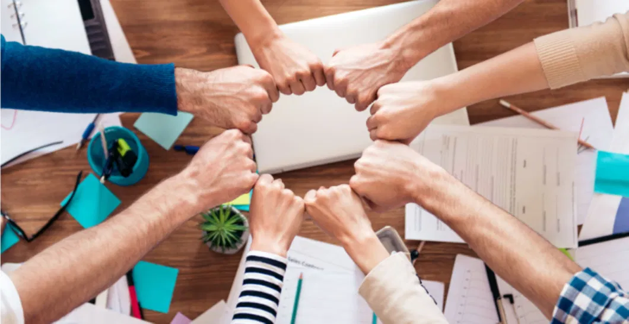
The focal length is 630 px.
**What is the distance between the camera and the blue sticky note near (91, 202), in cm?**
around 88.8 cm

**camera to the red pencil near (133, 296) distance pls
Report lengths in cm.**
around 86.2 cm

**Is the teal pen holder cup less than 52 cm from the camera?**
no

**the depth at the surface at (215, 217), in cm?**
around 84.3 cm

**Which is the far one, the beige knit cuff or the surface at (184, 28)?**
the surface at (184, 28)

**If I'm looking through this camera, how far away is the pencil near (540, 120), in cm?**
around 89.6 cm

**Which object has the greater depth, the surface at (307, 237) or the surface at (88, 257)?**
the surface at (307, 237)

